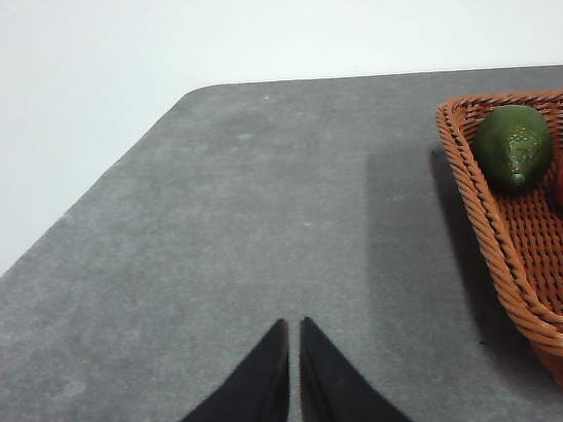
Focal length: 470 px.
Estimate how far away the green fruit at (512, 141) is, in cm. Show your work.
Physical size ≈ 7.0 cm
Edge pixels: (512, 105), (512, 194)
Size in pixels = 194 - 105 = 89 px
Depth = focal length × physical size / size in pixels = 470 × 7.0 / 89 = 37.0 cm
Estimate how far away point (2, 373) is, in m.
0.28
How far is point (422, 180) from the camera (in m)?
0.42
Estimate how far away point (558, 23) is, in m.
0.64
